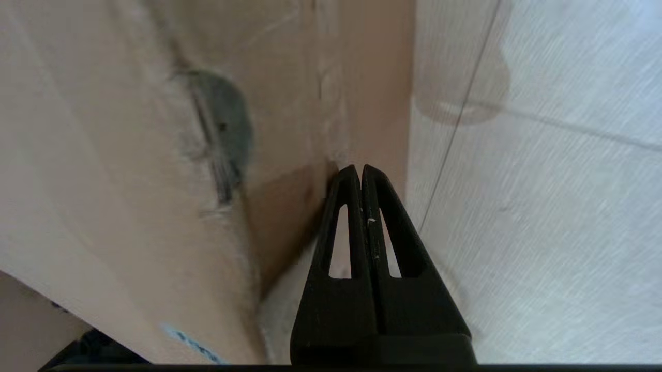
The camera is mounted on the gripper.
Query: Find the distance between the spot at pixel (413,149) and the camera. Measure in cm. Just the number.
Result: 23.1
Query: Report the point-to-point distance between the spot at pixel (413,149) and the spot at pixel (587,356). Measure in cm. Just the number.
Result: 22.3
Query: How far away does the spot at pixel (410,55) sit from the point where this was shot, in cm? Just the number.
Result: 19.5
